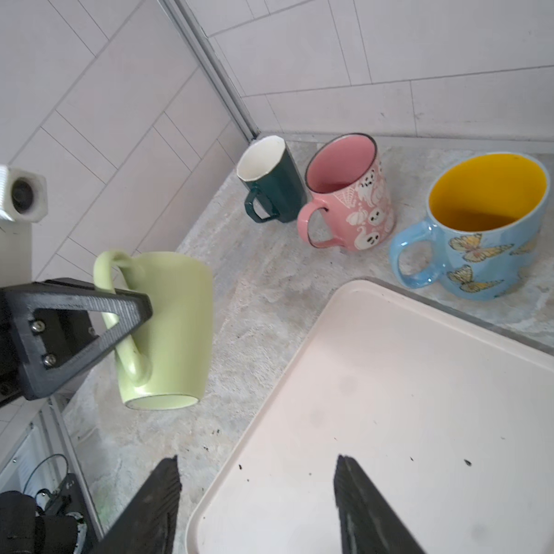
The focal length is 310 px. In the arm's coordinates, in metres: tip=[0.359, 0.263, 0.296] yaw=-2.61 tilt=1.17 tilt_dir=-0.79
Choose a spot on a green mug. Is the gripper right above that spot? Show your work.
Green mug: at (178, 306)
Where the gripper would land: (402, 519)
Offset right in the image ≈ -0.091 m
Offset up in the image ≈ 0.119 m
Image right, in the arm's axes = (cos(yaw), sin(yaw)) = (cos(-2.61), sin(-2.61)) = (-0.862, -0.507)
Image up, in the arm's axes = (-sin(yaw), cos(yaw)) = (0.507, -0.862)
Move = offset right × image right + offset up × image up = -0.091 × (-0.862, -0.507) + 0.119 × (0.507, -0.862) = (0.139, -0.056) m
Goal = tip + move = (0.359, 0.263) + (0.139, -0.056) = (0.498, 0.207) m
Distance to move = √(0.139² + (-0.056)²) = 0.150 m
Lined up (within 0.02 m)? 0.150 ≥ 0.02, so no
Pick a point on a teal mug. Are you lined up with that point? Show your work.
Teal mug: at (276, 184)
Where the gripper would land: (402, 519)
Offset right in the image ≈ -0.057 m
Offset up in the image ≈ 0.388 m
Image right, in the arm's axes = (cos(yaw), sin(yaw)) = (cos(-2.61), sin(-2.61)) = (-0.862, -0.507)
Image up, in the arm's axes = (-sin(yaw), cos(yaw)) = (0.507, -0.862)
Move = offset right × image right + offset up × image up = -0.057 × (-0.862, -0.507) + 0.388 × (0.507, -0.862) = (0.246, -0.306) m
Goal = tip + move = (0.359, 0.263) + (0.246, -0.306) = (0.605, -0.043) m
Distance to move = √(0.246² + (-0.306)²) = 0.393 m
Lined up (within 0.02 m)? 0.393 ≥ 0.02, so no
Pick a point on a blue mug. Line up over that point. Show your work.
Blue mug: at (490, 249)
Where the gripper would land: (402, 519)
Offset right in the image ≈ 0.132 m
Offset up in the image ≈ 0.169 m
Image right, in the arm's axes = (cos(yaw), sin(yaw)) = (cos(-2.61), sin(-2.61)) = (-0.862, -0.507)
Image up, in the arm's axes = (-sin(yaw), cos(yaw)) = (0.507, -0.862)
Move = offset right × image right + offset up × image up = 0.132 × (-0.862, -0.507) + 0.169 × (0.507, -0.862) = (-0.028, -0.213) m
Goal = tip + move = (0.359, 0.263) + (-0.028, -0.213) = (0.331, 0.050) m
Distance to move = √((-0.028)² + (-0.213)²) = 0.215 m
Lined up already (within 0.02 m)? 0.215 ≥ 0.02, so no
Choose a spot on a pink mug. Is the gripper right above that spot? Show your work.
Pink mug: at (355, 191)
Where the gripper would land: (402, 519)
Offset right in the image ≈ 0.046 m, after correcting for the viewing angle (in raw pixels, the point is left of the landing spot)
Offset up in the image ≈ 0.283 m
Image right, in the arm's axes = (cos(yaw), sin(yaw)) = (cos(-2.61), sin(-2.61)) = (-0.862, -0.507)
Image up, in the arm's axes = (-sin(yaw), cos(yaw)) = (0.507, -0.862)
Move = offset right × image right + offset up × image up = 0.046 × (-0.862, -0.507) + 0.283 × (0.507, -0.862) = (0.104, -0.267) m
Goal = tip + move = (0.359, 0.263) + (0.104, -0.267) = (0.463, -0.004) m
Distance to move = √(0.104² + (-0.267)²) = 0.287 m
Lined up (within 0.02 m)? 0.287 ≥ 0.02, so no
